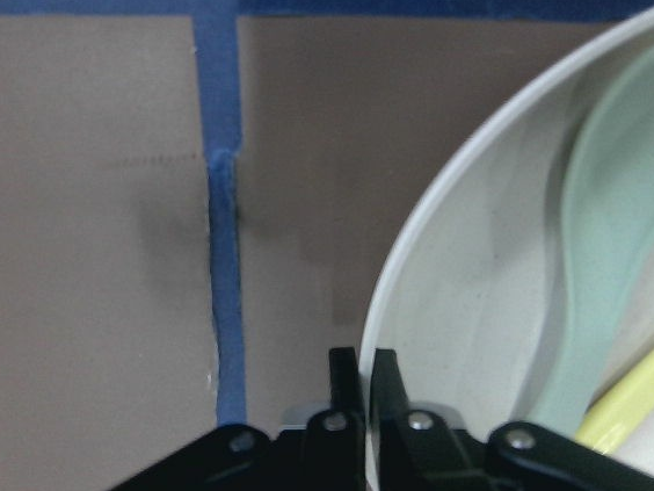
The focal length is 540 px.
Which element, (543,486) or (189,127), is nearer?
(543,486)

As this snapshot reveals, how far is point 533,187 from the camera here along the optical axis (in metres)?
0.155

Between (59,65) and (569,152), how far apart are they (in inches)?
5.22

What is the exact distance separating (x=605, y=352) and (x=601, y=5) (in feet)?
0.366

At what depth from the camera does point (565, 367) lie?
186mm

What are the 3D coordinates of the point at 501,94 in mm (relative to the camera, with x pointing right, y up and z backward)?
(46, 40, -143)

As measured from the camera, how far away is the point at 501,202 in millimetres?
156

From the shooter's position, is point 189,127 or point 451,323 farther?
point 451,323

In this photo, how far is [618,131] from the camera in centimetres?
14.9

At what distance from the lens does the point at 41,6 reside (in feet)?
0.391

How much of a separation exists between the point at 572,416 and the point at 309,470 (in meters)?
0.142

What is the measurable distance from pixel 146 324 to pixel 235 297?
0.028 metres

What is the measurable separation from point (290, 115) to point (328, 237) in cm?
3.7

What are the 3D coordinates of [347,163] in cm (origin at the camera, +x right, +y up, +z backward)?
(0.5, 2.2, -14.6)

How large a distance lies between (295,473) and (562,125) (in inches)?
4.48

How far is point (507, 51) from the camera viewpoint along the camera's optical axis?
5.43 inches

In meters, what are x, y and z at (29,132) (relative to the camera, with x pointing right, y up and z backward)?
(-0.072, 0.027, -0.132)

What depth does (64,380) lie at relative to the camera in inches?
6.62

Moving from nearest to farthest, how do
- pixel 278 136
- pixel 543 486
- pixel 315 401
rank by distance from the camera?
pixel 543 486
pixel 278 136
pixel 315 401

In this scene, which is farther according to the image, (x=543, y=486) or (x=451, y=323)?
(x=451, y=323)

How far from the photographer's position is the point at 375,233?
158 mm

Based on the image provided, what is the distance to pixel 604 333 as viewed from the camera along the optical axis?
0.182 meters

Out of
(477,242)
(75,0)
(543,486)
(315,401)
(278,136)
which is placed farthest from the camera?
(315,401)
